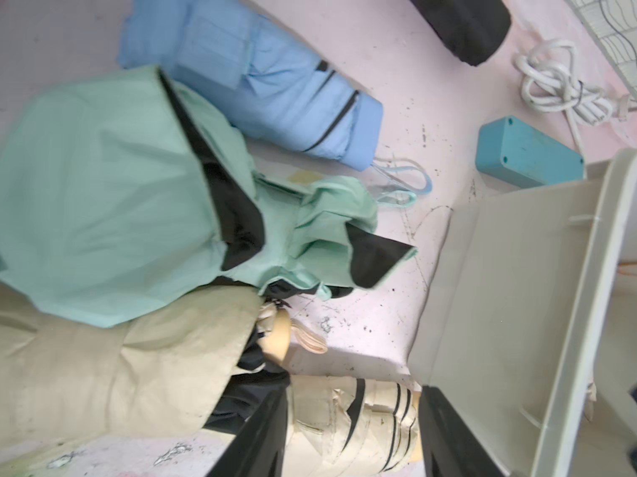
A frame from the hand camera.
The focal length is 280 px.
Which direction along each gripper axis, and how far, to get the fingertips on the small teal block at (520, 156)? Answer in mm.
right 173 mm, up 33 mm, forward 238 mm

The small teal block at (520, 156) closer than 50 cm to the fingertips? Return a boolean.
true

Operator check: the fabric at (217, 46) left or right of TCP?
left

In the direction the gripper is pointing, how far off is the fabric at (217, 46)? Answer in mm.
approx. 115 mm

